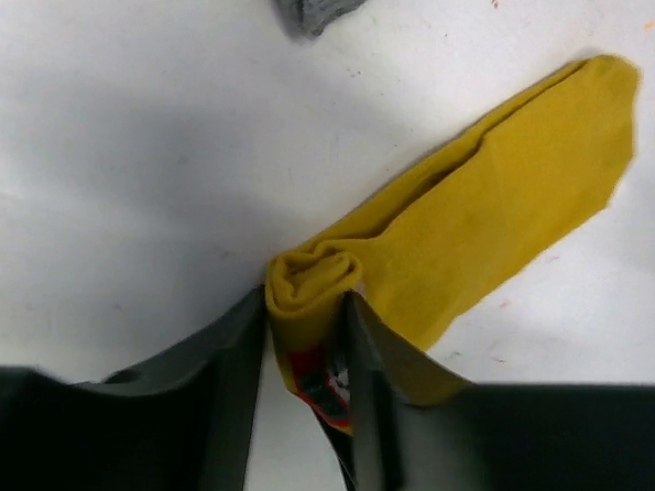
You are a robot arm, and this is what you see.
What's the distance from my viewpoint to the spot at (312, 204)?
14.9cm
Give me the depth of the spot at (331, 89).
13.7cm
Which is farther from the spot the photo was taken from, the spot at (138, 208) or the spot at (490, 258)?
the spot at (490, 258)
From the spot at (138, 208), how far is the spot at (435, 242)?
10.9cm
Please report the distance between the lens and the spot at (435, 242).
17.2cm
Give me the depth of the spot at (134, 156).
11.6cm
